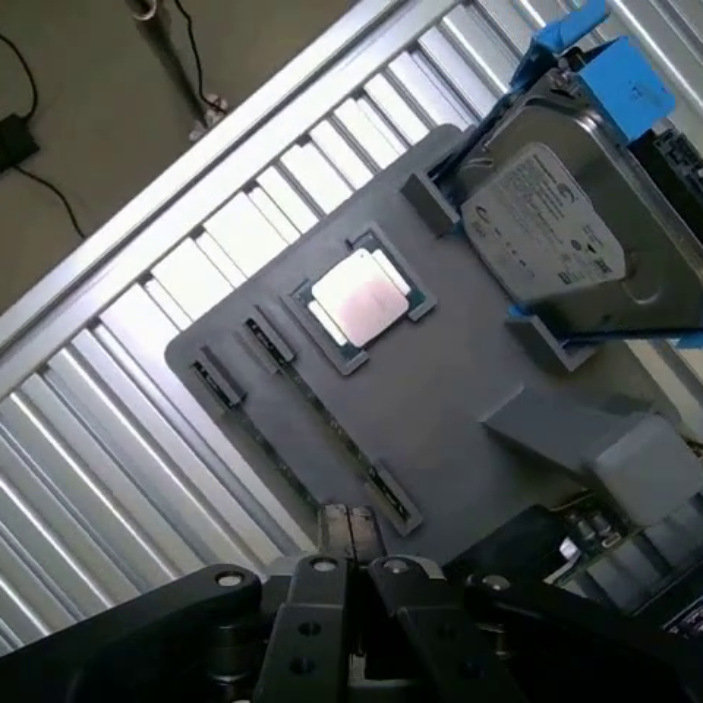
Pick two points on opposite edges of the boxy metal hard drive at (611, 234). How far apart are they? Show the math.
Real size ≈ 10.0 cm
Edge pixels: (508, 108), (689, 329)
Apparent size = sqrt((689 - 508)^2 + (329 - 108)^2) = 286 px
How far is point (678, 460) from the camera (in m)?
0.183
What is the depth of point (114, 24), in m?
1.162
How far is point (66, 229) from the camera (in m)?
1.176
